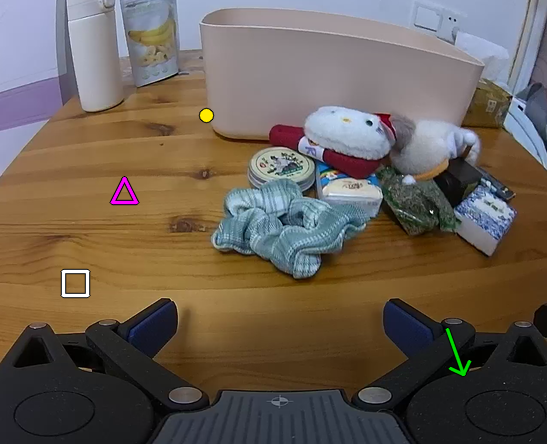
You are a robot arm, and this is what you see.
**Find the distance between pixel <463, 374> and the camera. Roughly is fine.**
6 cm from the camera.

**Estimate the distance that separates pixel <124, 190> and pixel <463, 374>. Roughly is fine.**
That's roughly 26 cm.

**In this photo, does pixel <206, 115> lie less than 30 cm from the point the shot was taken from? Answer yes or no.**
no

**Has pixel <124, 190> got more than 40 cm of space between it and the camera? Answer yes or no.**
no

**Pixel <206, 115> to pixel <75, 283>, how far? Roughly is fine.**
roughly 25 cm

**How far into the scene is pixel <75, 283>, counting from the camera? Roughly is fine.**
About 18 cm.

